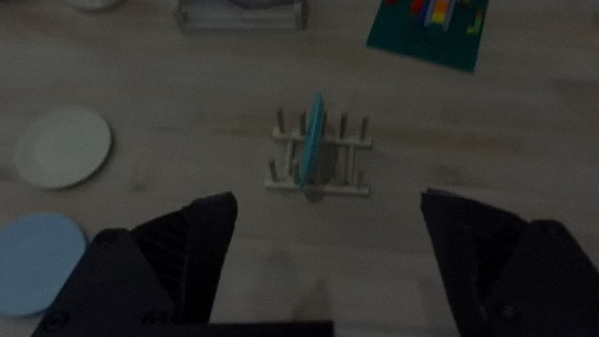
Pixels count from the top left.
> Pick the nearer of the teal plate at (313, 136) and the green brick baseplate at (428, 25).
the teal plate
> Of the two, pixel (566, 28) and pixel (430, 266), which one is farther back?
pixel (566, 28)
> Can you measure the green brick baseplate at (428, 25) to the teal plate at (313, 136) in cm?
25.1 cm
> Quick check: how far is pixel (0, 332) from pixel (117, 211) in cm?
16.5 cm
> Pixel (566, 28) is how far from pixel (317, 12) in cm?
38.5 cm
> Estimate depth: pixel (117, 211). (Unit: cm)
50.3 cm
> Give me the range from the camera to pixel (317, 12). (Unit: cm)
63.4 cm
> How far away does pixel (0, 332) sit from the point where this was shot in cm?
45.2 cm
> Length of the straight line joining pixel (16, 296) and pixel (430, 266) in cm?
45.6 cm
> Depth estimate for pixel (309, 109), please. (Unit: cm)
55.4 cm
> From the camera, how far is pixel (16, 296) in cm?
46.1 cm
